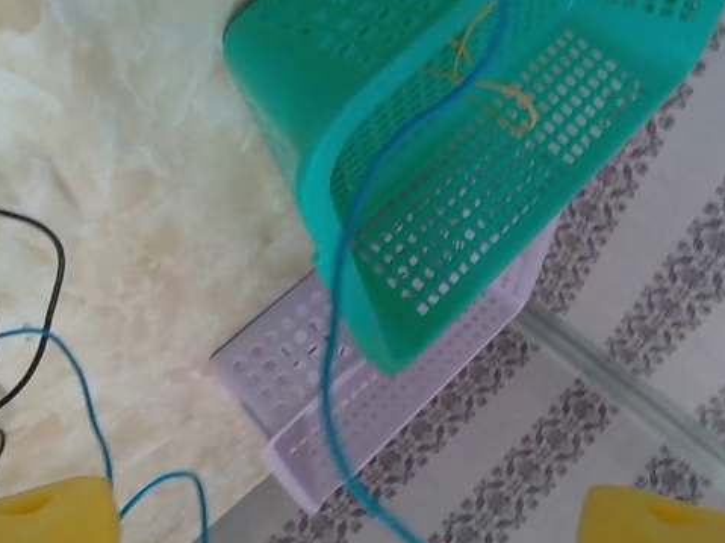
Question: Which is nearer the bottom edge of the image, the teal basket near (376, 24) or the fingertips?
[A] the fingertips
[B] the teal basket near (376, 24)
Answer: [A]

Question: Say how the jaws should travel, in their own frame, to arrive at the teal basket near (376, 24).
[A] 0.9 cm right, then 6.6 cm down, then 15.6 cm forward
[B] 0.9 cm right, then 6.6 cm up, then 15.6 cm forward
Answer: [B]

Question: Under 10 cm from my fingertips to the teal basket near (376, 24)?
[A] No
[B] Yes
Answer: [A]

